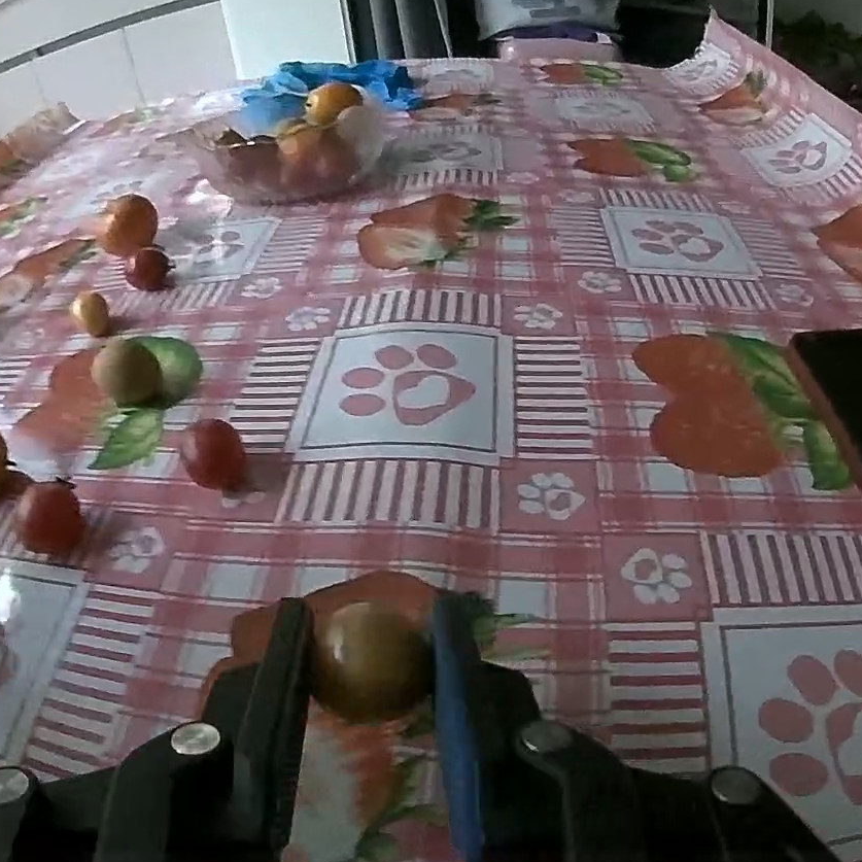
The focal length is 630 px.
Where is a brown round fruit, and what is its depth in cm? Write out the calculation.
Pixel: (373, 659)
Edges: (372, 602), (372, 722)
Size in the image = 722 - 602 = 120 px
Physical size ≈ 2.1 cm
Distance from the camera = focal length · physical size / size in the image = 630 · 2.1 / 120 = 11.0 cm
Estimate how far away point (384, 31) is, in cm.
114.0
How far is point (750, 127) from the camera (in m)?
0.39
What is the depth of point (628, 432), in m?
0.20
